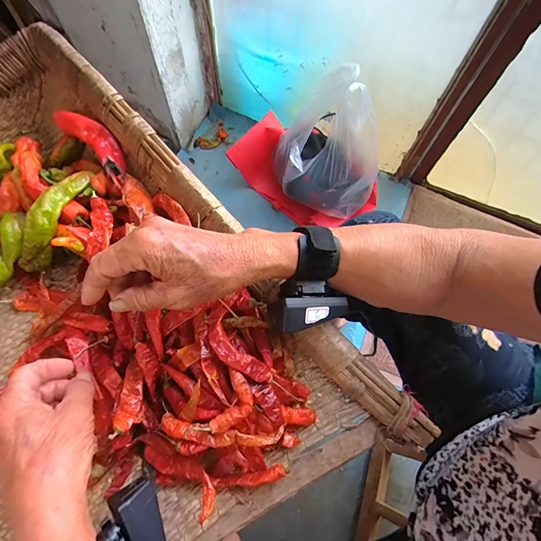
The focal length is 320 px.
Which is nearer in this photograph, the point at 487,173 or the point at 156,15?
the point at 156,15

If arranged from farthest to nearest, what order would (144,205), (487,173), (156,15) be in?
(487,173)
(156,15)
(144,205)

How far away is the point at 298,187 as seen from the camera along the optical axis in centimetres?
84.0

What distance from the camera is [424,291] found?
0.280 meters

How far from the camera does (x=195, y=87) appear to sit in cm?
95.8

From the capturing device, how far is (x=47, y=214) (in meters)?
0.340

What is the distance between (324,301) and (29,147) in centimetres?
45.1

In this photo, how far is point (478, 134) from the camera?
2.458 ft

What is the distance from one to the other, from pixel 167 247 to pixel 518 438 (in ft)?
0.955

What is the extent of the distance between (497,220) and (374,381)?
0.838m

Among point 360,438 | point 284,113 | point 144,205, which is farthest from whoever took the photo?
point 284,113

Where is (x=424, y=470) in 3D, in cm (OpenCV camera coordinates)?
(16.5, 21.5, 33.9)

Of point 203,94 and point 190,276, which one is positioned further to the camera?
point 203,94

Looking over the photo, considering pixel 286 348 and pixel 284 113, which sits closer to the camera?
pixel 286 348

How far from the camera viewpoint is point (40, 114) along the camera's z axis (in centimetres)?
47.5

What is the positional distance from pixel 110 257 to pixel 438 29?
34.16 inches

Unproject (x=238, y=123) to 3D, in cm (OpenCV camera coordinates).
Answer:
(-10.6, -49.5, 106.2)

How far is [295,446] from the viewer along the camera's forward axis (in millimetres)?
296

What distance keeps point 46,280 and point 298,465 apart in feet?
1.173

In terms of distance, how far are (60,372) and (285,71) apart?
0.905 meters

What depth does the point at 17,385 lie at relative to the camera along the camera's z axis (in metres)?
0.238

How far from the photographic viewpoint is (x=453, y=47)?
0.734m

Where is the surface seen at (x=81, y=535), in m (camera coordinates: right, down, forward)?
(-0.118, 0.165, 0.197)
